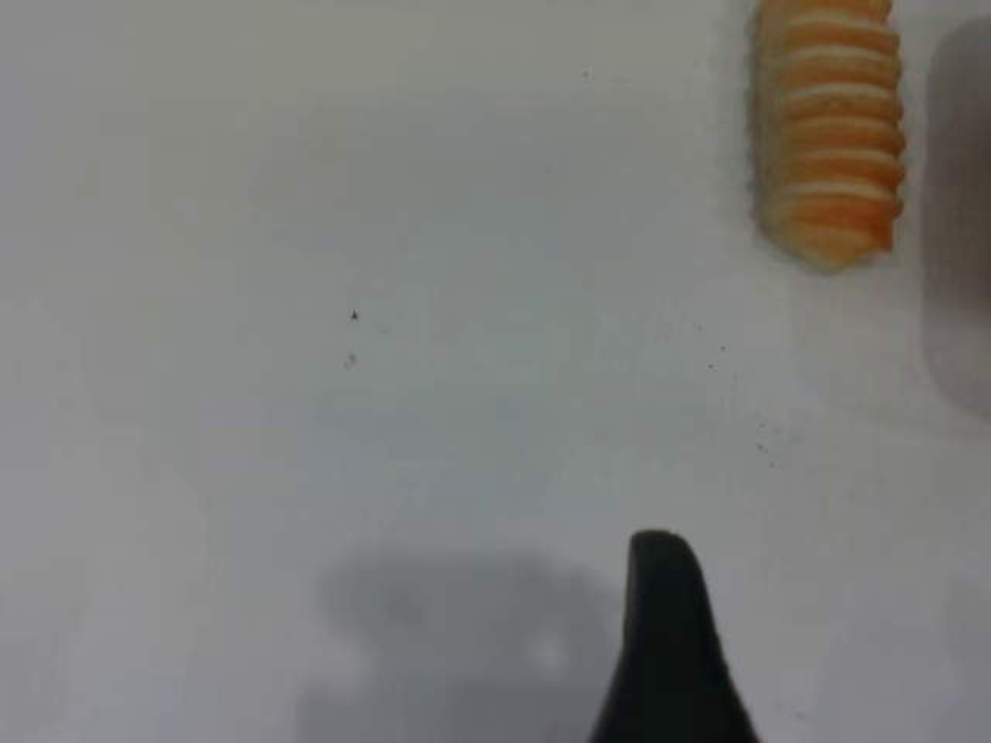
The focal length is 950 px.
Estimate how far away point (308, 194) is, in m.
0.453
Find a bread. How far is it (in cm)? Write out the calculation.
Location: (827, 132)
Edge pixels: (751, 135), (903, 135)
Apparent size = 903 - 751 = 152 px
Real size: about 6.8 cm
Distance = focal length * real size / apparent size = 950 * 6.8 / 152 = 42.5 cm
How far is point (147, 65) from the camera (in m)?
0.467
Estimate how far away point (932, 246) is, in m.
0.449
